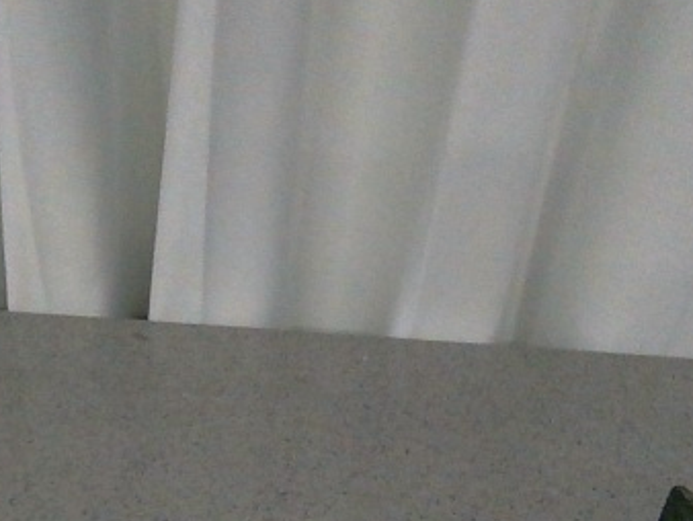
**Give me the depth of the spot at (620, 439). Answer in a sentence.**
The camera sees the spot at (620, 439) at a depth of 59.9 centimeters.

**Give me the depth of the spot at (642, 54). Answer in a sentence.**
The camera sees the spot at (642, 54) at a depth of 60.4 centimeters.

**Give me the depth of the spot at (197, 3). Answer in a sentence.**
The camera sees the spot at (197, 3) at a depth of 54.4 centimeters.

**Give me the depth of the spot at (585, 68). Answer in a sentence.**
The camera sees the spot at (585, 68) at a depth of 61.1 centimeters.

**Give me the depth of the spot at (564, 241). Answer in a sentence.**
The camera sees the spot at (564, 241) at a depth of 68.1 centimeters.

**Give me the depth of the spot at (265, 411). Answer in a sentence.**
The camera sees the spot at (265, 411) at a depth of 58.4 centimeters.

